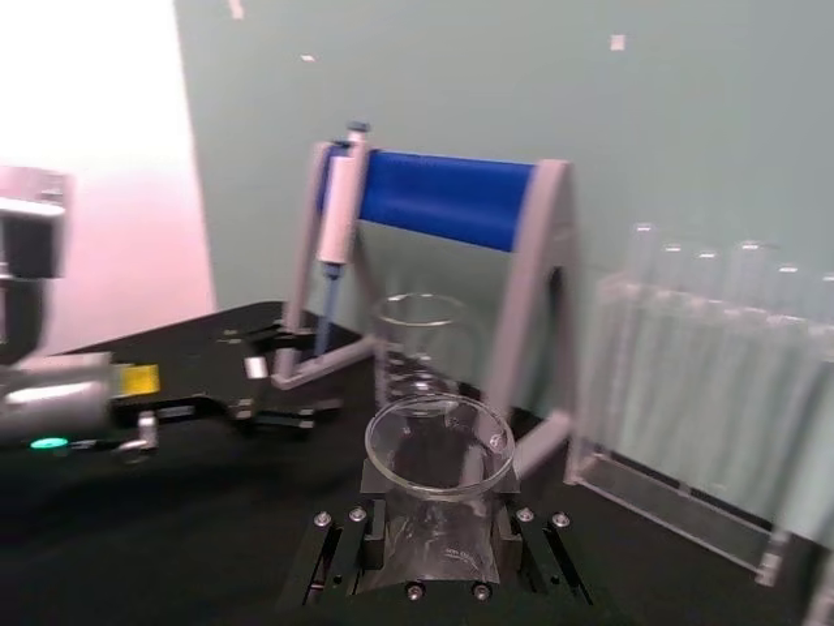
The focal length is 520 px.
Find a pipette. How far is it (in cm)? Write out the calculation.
Position in the image: (345, 181)
Edges: (320, 237), (353, 241)
Apparent size = √((353 - 320)² + (241 - 237)²) = 33 px
Real size ≈ 3.2 cm
Depth = focal length · real size / apparent size = 520 · 3.2 / 33 = 50.4 cm
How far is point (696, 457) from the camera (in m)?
0.440
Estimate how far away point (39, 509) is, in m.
0.411
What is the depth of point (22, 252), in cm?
23.8
